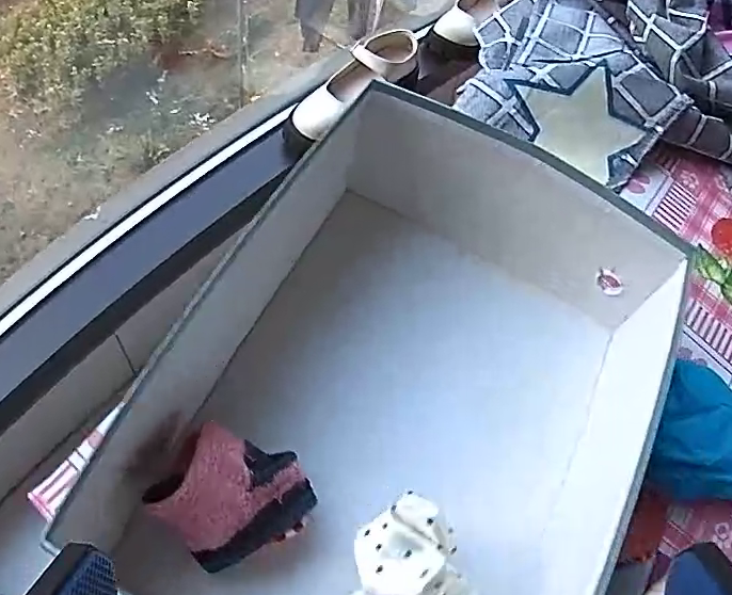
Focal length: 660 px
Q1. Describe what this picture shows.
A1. An open box by a window holds a pink and black knitted item and a cream cloth item with dark dots, with pale shoes and assorted fabrics around it.

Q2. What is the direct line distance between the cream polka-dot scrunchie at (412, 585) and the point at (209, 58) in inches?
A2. 26.6 in.

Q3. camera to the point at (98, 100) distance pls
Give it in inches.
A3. 25.2 in.

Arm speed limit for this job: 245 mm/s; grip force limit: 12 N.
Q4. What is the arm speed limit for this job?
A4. 245 mm/s

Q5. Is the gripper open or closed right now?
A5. The gripper is open.

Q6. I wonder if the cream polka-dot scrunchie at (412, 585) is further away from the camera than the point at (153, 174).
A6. No.

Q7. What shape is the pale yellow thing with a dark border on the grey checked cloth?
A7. A five-pointed star

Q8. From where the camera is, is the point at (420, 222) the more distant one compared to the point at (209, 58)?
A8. No.

